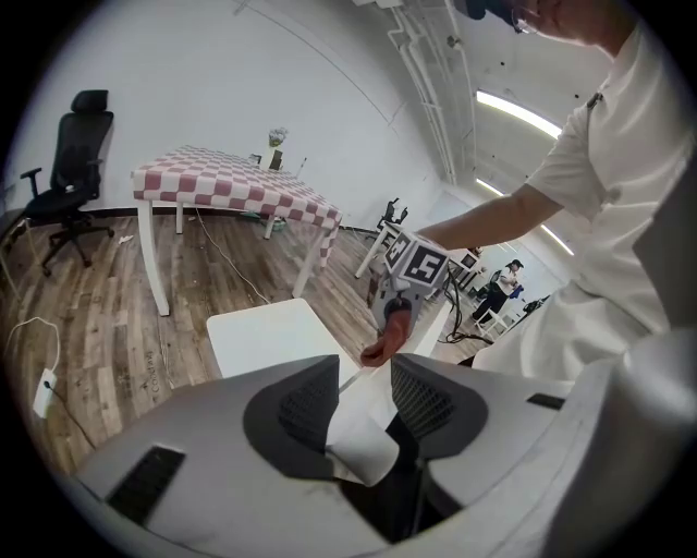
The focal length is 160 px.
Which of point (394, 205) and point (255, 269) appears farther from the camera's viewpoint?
point (394, 205)

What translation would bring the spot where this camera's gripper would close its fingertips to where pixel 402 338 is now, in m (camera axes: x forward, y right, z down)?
(0.163, 0.073, 0.056)

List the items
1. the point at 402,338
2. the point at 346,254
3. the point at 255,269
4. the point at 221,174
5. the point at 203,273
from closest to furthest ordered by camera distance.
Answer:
the point at 402,338, the point at 221,174, the point at 203,273, the point at 255,269, the point at 346,254

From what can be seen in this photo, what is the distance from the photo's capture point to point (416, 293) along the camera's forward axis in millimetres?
274

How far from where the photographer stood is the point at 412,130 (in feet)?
7.329

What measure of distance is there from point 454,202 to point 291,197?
16.167 feet

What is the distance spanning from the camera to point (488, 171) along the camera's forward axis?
300.0 centimetres

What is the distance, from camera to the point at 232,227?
1.399 m

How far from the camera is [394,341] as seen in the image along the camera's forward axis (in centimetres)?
26.9

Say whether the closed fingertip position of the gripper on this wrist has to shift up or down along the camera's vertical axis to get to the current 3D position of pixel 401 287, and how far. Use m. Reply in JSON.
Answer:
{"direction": "up", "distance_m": 0.037}

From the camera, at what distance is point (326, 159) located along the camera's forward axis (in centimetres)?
181.3

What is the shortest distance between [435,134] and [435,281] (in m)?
3.485

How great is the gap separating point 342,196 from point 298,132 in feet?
3.708

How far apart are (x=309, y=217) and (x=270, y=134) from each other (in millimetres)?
591

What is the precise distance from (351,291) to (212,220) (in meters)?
1.593

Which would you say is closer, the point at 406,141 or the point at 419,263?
the point at 419,263

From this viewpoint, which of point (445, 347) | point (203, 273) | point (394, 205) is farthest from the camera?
point (394, 205)

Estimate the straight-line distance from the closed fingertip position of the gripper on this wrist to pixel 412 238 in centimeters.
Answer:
16.4

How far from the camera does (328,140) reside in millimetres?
1640

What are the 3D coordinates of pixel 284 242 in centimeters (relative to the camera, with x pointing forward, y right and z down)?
(165.9, -76.6, -36.1)

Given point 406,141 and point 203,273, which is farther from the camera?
point 406,141

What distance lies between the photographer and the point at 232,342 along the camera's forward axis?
417 mm

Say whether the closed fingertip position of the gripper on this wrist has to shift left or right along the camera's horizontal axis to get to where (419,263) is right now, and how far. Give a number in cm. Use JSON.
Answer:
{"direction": "right", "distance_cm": 8.2}

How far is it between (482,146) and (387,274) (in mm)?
4305

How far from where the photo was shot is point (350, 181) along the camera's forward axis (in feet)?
7.476

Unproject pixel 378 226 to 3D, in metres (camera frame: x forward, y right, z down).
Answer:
(3.383, 0.466, -1.060)

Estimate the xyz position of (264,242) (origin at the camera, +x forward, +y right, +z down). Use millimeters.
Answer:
(1473, -905, -330)
